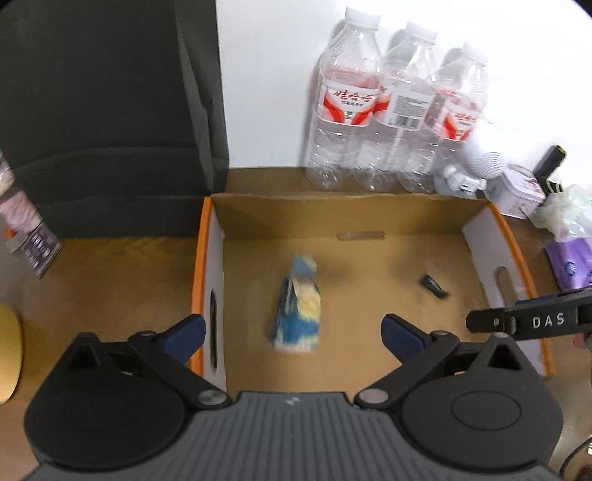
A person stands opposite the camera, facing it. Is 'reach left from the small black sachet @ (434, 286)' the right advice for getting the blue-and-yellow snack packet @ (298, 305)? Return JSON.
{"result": "no"}

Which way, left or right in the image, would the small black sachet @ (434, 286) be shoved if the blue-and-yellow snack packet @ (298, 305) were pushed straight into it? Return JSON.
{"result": "right"}

